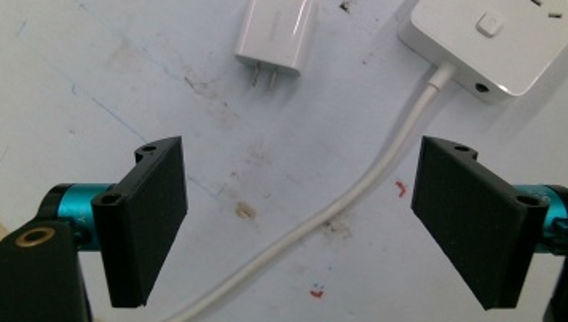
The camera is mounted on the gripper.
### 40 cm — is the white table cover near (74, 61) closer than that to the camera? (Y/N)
Y

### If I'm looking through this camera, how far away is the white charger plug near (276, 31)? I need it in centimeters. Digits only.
22.5

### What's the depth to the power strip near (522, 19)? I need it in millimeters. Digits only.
213

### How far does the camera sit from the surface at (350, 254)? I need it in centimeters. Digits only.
24.7

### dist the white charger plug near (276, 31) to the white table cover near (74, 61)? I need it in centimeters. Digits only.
16.5

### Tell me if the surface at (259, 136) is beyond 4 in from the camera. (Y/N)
Y

